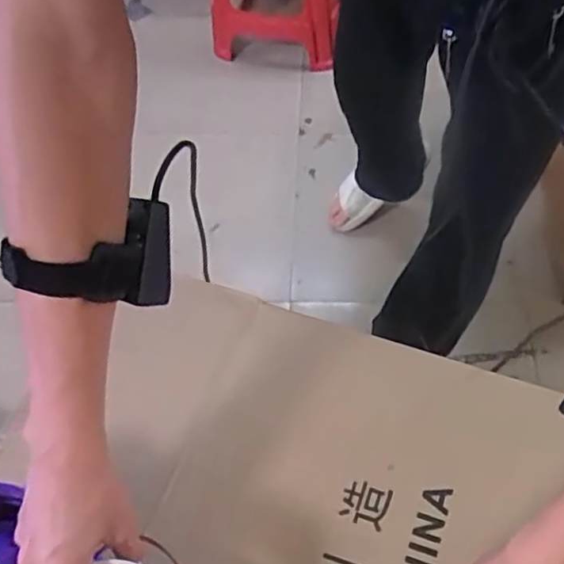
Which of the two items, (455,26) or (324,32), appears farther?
(324,32)

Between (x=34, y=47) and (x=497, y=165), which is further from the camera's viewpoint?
(x=497, y=165)

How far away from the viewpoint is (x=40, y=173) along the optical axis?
337mm

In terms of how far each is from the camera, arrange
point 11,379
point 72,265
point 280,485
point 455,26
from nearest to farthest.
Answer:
point 72,265 → point 455,26 → point 280,485 → point 11,379

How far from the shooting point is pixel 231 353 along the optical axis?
660mm

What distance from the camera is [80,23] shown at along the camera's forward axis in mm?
308

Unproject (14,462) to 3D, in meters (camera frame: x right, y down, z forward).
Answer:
(-0.241, 0.165, 0.601)

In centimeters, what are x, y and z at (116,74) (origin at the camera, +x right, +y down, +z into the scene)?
(-8.3, -10.5, 33.8)

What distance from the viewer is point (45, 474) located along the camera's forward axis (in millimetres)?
424

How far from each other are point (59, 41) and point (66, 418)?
0.218 m

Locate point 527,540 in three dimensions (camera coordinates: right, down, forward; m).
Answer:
(0.146, 0.154, 0.360)

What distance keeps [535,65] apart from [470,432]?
0.327m

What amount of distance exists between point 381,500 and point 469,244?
0.878 ft

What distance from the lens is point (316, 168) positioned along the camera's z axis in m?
1.546

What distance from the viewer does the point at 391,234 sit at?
1396 mm

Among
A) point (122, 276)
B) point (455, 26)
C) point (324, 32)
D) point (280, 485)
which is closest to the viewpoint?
point (122, 276)

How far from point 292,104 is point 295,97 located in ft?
0.081

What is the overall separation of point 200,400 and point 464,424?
25.5 centimetres

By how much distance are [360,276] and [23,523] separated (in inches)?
39.96

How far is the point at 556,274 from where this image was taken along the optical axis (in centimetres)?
124.1

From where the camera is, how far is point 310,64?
171.2cm

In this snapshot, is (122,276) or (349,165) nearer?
(122,276)

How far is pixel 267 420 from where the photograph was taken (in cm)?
61.9
